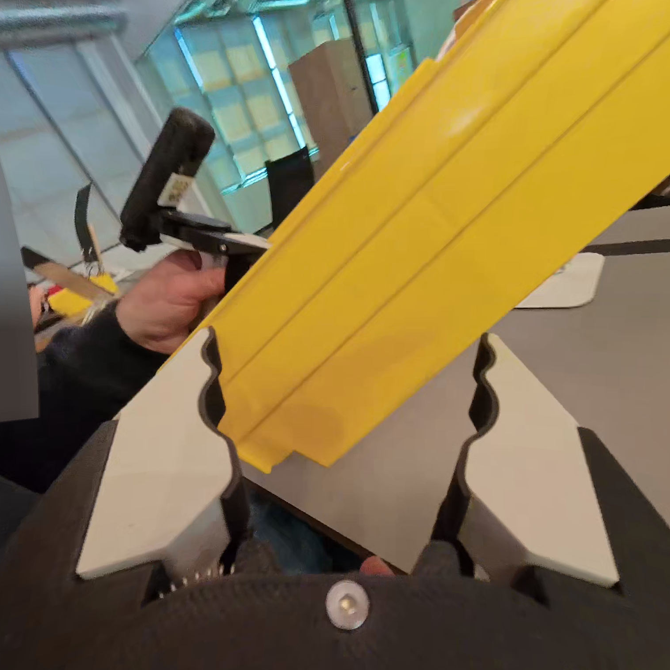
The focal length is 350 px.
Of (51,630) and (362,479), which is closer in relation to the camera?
(51,630)

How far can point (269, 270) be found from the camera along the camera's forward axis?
139 millimetres

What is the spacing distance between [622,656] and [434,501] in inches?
11.99

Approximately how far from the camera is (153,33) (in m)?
4.180

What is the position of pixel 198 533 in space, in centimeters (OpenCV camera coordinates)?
(-2.5, 3.6, 6.3)

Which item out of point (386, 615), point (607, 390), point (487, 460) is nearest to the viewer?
point (386, 615)

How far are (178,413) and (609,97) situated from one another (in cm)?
16.7

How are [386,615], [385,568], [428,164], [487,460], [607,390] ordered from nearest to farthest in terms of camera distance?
[386,615] → [487,460] → [428,164] → [385,568] → [607,390]

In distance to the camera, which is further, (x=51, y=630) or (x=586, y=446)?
(x=586, y=446)

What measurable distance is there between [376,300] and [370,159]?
5.0cm

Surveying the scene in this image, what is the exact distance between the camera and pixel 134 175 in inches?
193.93

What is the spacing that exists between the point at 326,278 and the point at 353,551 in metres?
0.301

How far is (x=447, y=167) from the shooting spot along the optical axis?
12.8cm

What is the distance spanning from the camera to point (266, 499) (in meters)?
0.437

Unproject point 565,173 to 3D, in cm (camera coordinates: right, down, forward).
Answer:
(8.3, -5.7, 13.0)

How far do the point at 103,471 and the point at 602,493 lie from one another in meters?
0.100

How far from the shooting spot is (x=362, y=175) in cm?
12.9

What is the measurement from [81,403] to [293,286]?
0.298m

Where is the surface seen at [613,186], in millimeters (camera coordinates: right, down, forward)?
(102, -54, 131)

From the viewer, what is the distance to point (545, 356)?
427 millimetres

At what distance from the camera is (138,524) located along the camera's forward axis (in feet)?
0.204

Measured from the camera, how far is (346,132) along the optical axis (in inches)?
151.87

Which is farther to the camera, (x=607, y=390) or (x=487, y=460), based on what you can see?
(x=607, y=390)
